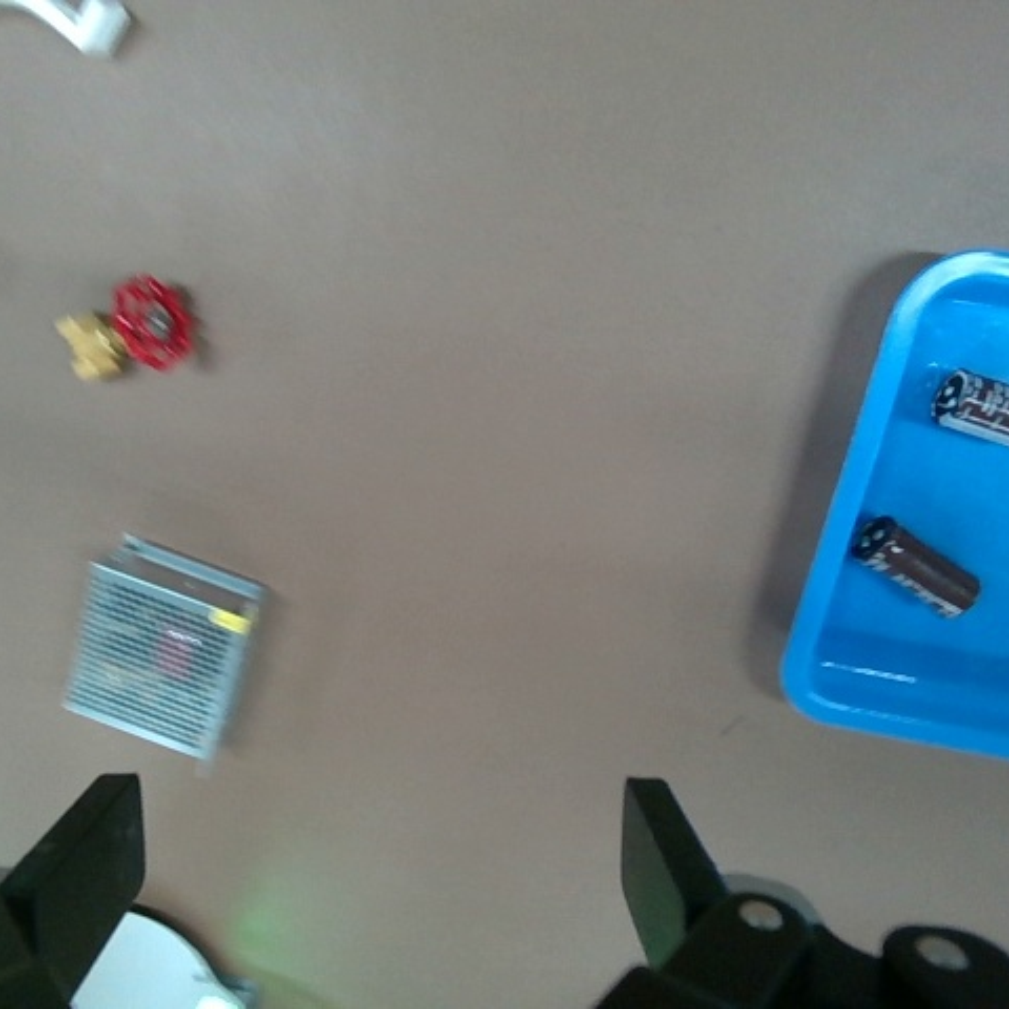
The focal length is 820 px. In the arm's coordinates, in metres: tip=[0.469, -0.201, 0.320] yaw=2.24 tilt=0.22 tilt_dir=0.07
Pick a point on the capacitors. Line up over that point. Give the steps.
Capacitors: at (915, 566)
Where the gripper would land: (485, 467)
Gap right in the picture: about 0.232 m
Gap up in the picture: about -0.046 m
Picture right, in the arm's axes = (cos(yaw), sin(yaw)) = (cos(2.24), sin(2.24)) = (-0.620, 0.784)
Picture up, in the arm's axes = (-sin(yaw), cos(yaw)) = (-0.784, -0.620)
Move = gap right * picture right + gap up * picture up = 0.232 * (-0.620, 0.784) + (-0.046) * (-0.784, -0.620) = (-0.108, 0.210) m
New position = tip + move = (0.469, -0.201) + (-0.108, 0.210) = (0.361, 0.009) m
Distance to move = sqrt((-0.108)^2 + 0.210^2) = 0.236 m
Lined up before moving (within 0.02 m)? 0.236 >= 0.02, so no
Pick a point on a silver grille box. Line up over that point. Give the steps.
Silver grille box: at (165, 652)
Where the gripper would land: (485, 467)
Gap right in the picture: about -0.197 m
Gap up in the picture: about -0.111 m
Picture right, in the arm's axes = (cos(yaw), sin(yaw)) = (cos(2.24), sin(2.24)) = (-0.620, 0.784)
Picture up, in the arm's axes = (-sin(yaw), cos(yaw)) = (-0.784, -0.620)
Move = gap right * picture right + gap up * picture up = -0.197 * (-0.620, 0.784) + (-0.111) * (-0.784, -0.620) = (0.209, -0.086) m
New position = tip + move = (0.469, -0.201) + (0.209, -0.086) = (0.678, -0.287) m
Distance to move = sqrt(0.209^2 + (-0.086)^2) = 0.226 m
Lined up before moving (within 0.02 m)? 0.226 >= 0.02, so no
